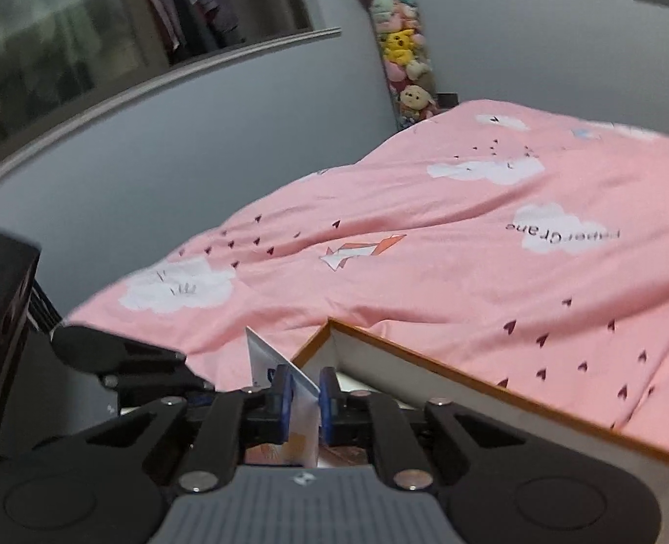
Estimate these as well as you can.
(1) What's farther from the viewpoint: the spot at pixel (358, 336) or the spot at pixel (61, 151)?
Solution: The spot at pixel (61, 151).
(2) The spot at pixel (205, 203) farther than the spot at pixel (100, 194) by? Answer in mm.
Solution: 312 millimetres.
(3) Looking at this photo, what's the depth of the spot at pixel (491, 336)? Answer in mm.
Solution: 308 millimetres.
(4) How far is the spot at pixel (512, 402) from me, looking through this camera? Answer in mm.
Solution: 199 millimetres.
